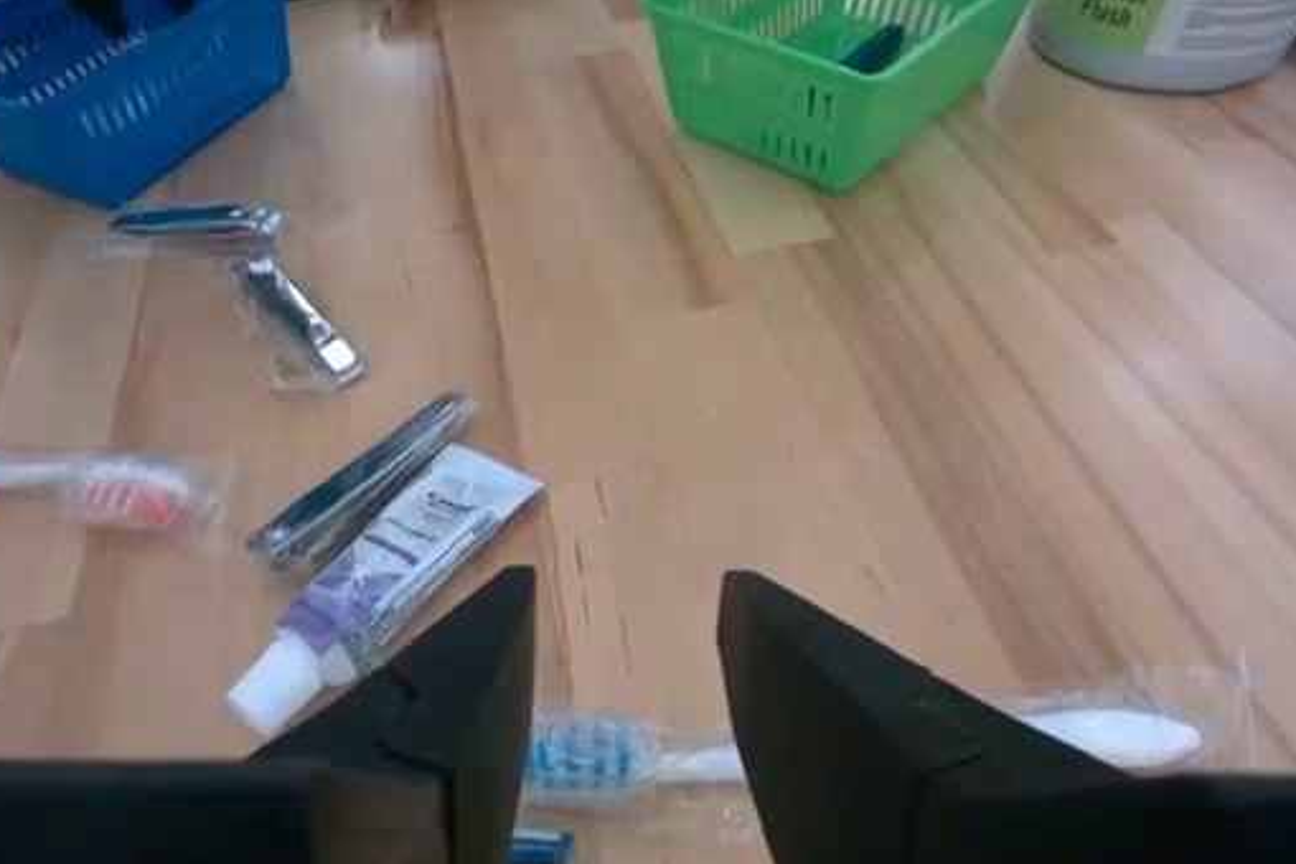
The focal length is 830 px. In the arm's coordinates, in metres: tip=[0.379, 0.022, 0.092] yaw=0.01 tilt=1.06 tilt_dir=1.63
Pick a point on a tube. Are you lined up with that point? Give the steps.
Tube: pixel (367, 593)
Where the gripper would land, going straight down: (655, 828)
Error right in the picture ≈ -0.071 m
Error up in the picture ≈ 0.057 m
Picture right, in the arm's axes = (cos(yaw), sin(yaw)) = (cos(0.01), sin(0.01)) = (1.000, 0.010)
Picture up, in the arm's axes = (-sin(yaw), cos(yaw)) = (-0.010, 1.000)
Move = error right × picture right + error up × picture up = -0.071 × (1.000, 0.010) + 0.057 × (-0.010, 1.000) = (-0.072, 0.056) m
Goal = tip + move = (0.379, 0.022) + (-0.072, 0.056) = (0.307, 0.078) m
Distance to move = √((-0.072)² + 0.056²) = 0.091 m
Lined up (within 0.02 m)? 0.091 ≥ 0.02, so no
